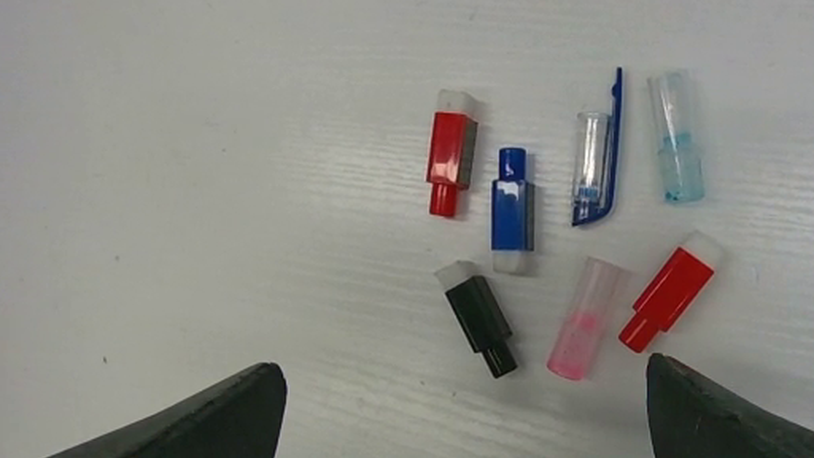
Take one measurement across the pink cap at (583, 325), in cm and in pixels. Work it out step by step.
Real span ~ 3.8 cm
Edges: (564, 376), (607, 263)
Apparent span = sqrt((607 - 564)**2 + (376 - 263)**2) = 121 px
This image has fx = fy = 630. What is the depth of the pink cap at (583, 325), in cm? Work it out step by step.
Distance = focal length * real span / apparent span = 630 * 3.8 / 121 = 19.8 cm
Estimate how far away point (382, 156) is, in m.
0.222
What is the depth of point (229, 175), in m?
0.242
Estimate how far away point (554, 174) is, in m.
0.203
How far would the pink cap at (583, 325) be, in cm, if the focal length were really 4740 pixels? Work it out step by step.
Distance = focal length * real span / apparent span = 4740 * 3.8 / 121 = 148.9 cm
